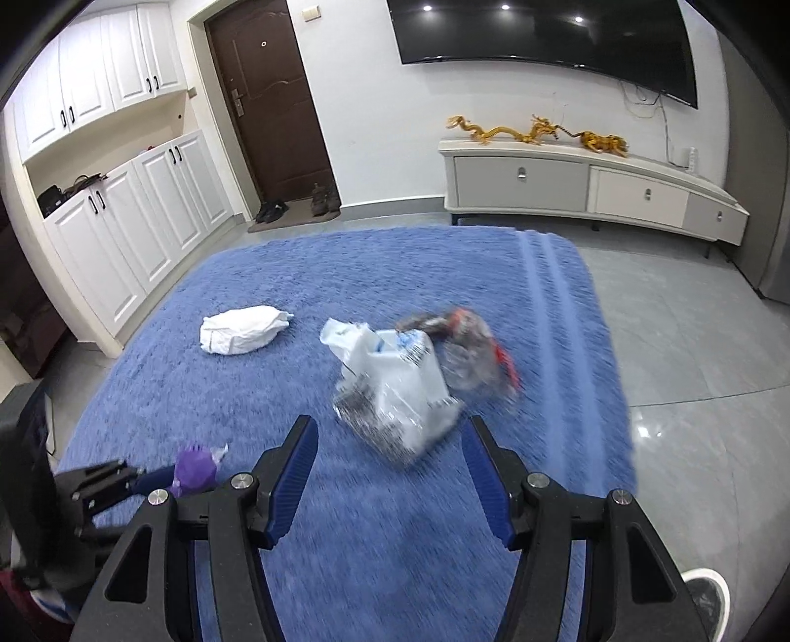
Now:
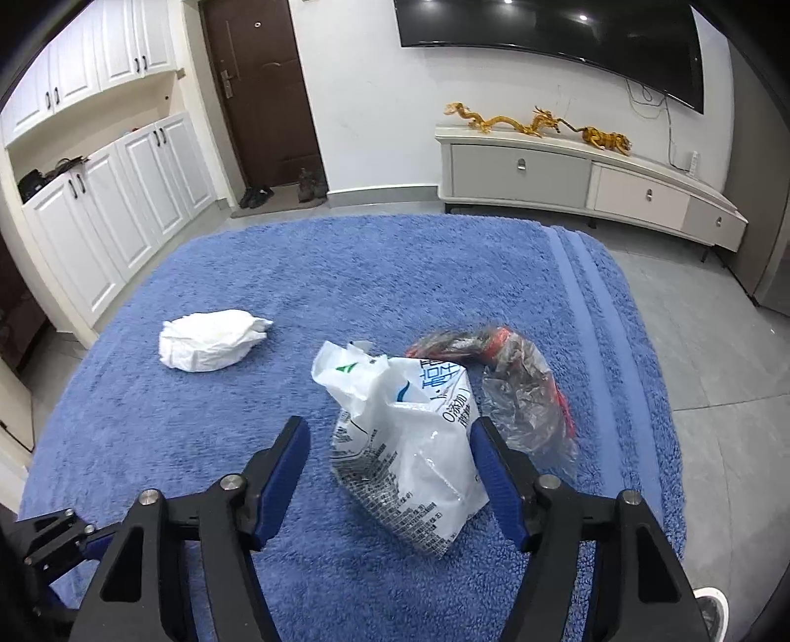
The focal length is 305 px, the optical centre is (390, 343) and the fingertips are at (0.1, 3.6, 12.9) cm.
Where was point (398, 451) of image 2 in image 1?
[376, 388]
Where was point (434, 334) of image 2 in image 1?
[411, 316]
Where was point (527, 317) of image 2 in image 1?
[489, 303]
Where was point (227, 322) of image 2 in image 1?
[257, 314]
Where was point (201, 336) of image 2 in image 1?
[237, 326]
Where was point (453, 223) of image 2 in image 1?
[439, 233]
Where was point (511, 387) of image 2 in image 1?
[465, 350]
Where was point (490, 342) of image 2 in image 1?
[451, 319]
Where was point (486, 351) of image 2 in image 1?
[448, 326]
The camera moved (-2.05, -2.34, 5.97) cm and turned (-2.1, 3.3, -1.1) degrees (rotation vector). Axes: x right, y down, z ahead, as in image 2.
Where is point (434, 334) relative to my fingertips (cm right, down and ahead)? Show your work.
In image 1: (411, 316)
Lens distortion: small
Corrected for the turn = (411, 316) rotated by (2.1, -3.3, 1.1) degrees = (394, 305)
Disparity in x = 394 - 434 = -40 px
Pixels from centre = 394 - 390 = 4 px
Depth = (focal length * move right - pixels from centre * move ahead) / disparity = (305 * (-2.05) - 4 * 5.97) / (-40) = (-625.25 - 23.88) / (-40) = -649.13 / (-40) = 16.2 cm
Right of the camera = (x - centre x) * depth / focal length = (434 - 390) * 16.2 / 305 = 2.3 cm
Down from the camera = (y - centre y) * depth / focal length = (334 - 343) * 16.2 / 305 = -0.5 cm
Offset = (right, down, depth) - fingertips = (2.3, -0.5, 16.2) - (0.1, 3.6, 12.9) = (2.2, -4.1, 3.3) cm
Would the fingertips close on that exact spot? no
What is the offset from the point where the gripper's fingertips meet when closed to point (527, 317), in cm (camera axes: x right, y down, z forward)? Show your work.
In image 1: (489, 303)
Lens distortion: too large to triangulate
Depth by eye: about 18.5 cm
Right of the camera: about 9.0 cm
Down from the camera: about -1.7 cm
Offset = (right, down, depth) - fingertips = (9.0, -1.7, 18.5) - (0.1, 3.6, 12.9) = (8.9, -5.3, 5.6) cm
Would the fingertips close on that exact spot? no
